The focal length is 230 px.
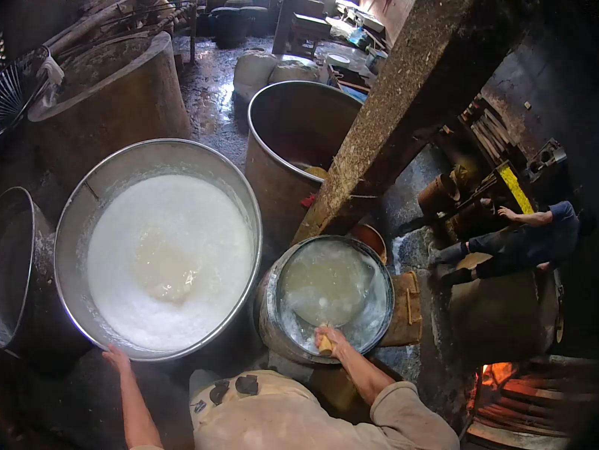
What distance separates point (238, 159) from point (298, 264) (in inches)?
49.20

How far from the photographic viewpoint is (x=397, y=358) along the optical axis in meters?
1.30

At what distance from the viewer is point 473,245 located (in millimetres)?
1219

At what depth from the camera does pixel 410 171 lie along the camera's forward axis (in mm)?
2129

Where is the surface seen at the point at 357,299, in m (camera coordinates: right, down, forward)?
(0.194, 0.245, 0.721)

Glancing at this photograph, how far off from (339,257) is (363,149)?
37.5cm

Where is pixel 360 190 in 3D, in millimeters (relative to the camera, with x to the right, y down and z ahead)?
(163, -91, 599)

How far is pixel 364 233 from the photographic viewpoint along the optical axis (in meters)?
1.29

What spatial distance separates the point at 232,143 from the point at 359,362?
1754mm

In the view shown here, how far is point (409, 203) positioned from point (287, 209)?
4.609 feet

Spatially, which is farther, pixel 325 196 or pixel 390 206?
pixel 390 206

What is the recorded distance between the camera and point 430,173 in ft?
7.54

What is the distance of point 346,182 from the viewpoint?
62.4cm

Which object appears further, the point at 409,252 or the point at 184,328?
the point at 409,252

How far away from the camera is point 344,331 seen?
671mm

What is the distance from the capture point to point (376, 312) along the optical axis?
2.345ft

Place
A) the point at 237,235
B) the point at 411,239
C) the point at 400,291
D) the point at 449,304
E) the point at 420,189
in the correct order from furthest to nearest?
1. the point at 420,189
2. the point at 411,239
3. the point at 449,304
4. the point at 400,291
5. the point at 237,235

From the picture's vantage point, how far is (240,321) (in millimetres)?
1096

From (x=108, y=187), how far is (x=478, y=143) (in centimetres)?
290.2

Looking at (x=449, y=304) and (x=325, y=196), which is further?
(x=449, y=304)

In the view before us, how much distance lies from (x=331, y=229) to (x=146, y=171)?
2.621ft

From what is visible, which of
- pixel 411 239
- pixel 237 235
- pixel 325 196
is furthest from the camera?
pixel 411 239

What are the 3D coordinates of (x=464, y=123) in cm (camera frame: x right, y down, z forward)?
(182.6, -110.4, 186.6)
